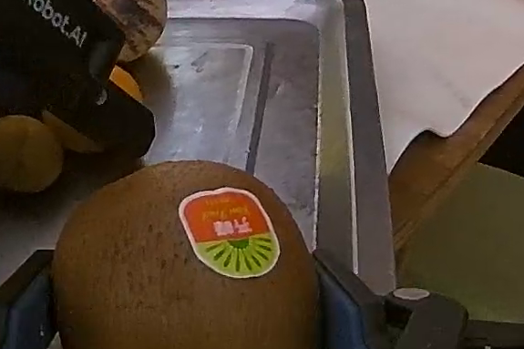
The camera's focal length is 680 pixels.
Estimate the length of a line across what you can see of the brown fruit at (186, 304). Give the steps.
True span ≈ 4.6 cm
Endpoints: (59, 324), (316, 285)
Span in the image = √((316 − 59)² + (324 − 285)²) = 260 px
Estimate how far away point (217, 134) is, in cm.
24.7
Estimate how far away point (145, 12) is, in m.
0.28
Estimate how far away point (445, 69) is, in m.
0.32
